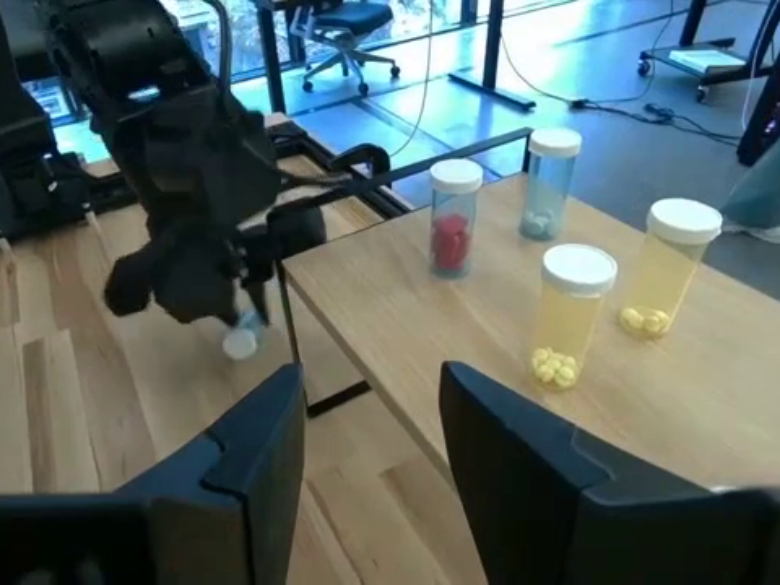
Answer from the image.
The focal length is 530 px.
Question: If you trim the photo inward from its left edge, which gets cut off first, the white-capped blue bottle at (556, 143) or the yellow bottle at (683, 221)?
Answer: The white-capped blue bottle

Question: To drag the white-capped blue bottle at (556, 143) away from the yellow bottle at (683, 221), should I pull it leftward in the picture?
Answer: Yes

